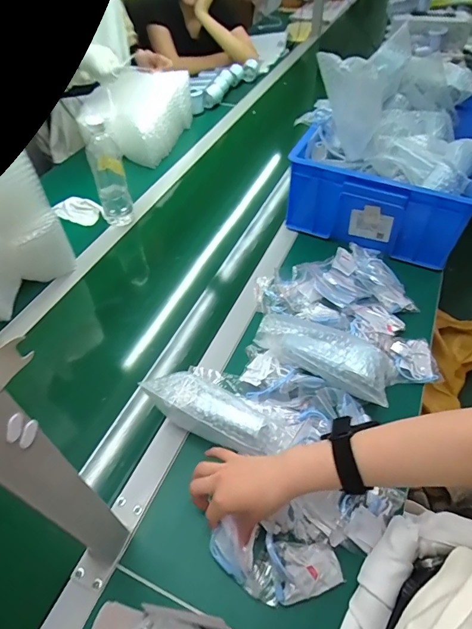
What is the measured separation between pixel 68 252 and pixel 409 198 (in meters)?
0.638

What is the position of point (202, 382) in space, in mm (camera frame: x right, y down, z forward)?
(-45, 92, 543)

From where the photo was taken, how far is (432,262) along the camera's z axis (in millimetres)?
775

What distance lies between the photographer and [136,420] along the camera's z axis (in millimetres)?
577

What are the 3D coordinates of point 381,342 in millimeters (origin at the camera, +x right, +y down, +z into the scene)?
(239, 45, 654)

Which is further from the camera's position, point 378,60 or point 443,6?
point 443,6

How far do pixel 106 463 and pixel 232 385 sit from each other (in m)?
0.208

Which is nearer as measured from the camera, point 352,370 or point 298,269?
point 352,370

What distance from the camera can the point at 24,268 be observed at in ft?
2.353

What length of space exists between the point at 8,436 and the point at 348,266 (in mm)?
661

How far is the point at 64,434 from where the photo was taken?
3.127 feet

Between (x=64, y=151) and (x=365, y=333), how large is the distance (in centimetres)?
100.5

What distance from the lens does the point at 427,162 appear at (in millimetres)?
749

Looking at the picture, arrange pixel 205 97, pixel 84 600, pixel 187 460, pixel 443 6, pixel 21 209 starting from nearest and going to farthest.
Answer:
pixel 84 600 < pixel 187 460 < pixel 21 209 < pixel 205 97 < pixel 443 6

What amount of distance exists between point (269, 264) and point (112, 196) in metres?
0.364

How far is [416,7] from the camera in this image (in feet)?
4.216

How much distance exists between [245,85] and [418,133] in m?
0.798

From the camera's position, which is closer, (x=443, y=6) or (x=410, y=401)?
(x=410, y=401)

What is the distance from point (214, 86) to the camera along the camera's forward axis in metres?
1.225

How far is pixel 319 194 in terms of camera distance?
2.548 ft

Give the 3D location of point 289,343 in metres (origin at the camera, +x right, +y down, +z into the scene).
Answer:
(0.080, 0.043, 0.599)

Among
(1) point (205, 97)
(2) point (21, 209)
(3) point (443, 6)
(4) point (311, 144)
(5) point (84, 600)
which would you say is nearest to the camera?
(5) point (84, 600)

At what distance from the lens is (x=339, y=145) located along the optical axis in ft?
2.683
